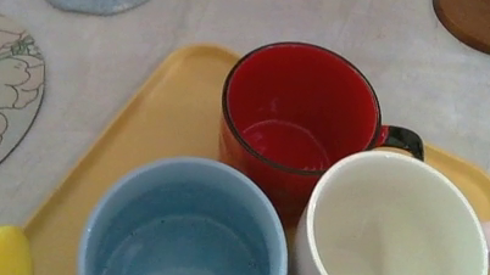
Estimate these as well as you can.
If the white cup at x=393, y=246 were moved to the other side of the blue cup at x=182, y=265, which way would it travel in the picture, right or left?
Left
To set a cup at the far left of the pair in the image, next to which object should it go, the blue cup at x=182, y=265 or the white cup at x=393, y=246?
The blue cup
